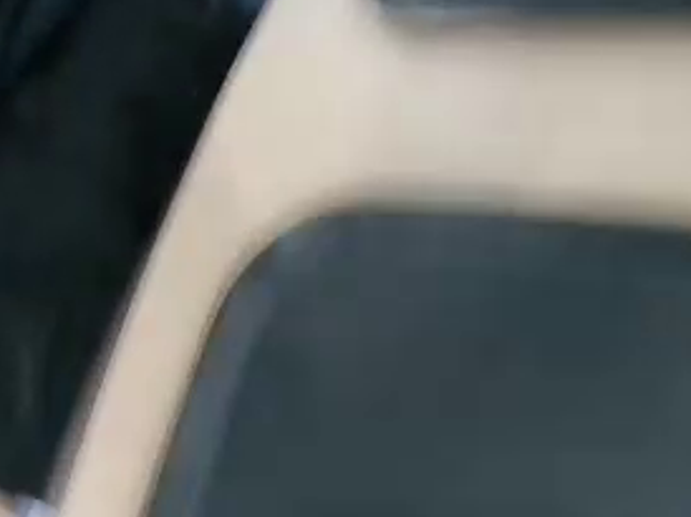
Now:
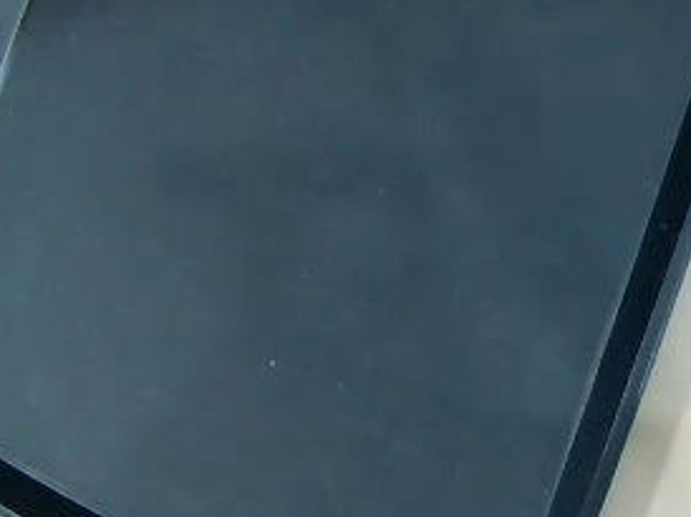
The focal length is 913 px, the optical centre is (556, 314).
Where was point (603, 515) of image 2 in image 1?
out of view
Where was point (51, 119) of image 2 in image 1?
out of view
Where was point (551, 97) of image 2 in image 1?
out of view
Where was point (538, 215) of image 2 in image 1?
out of view
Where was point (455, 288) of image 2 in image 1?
out of view
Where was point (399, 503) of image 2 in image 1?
out of view
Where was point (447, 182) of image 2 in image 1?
out of view
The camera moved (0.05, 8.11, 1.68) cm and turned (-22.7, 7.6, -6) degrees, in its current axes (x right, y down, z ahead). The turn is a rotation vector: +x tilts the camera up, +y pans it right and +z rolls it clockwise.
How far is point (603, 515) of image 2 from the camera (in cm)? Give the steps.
Match in image 1: out of view, so can't triangulate
Depth ≈ 25.4 cm
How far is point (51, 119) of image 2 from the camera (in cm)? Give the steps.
Match in image 1: out of view, so can't triangulate
Depth ≈ 28.0 cm
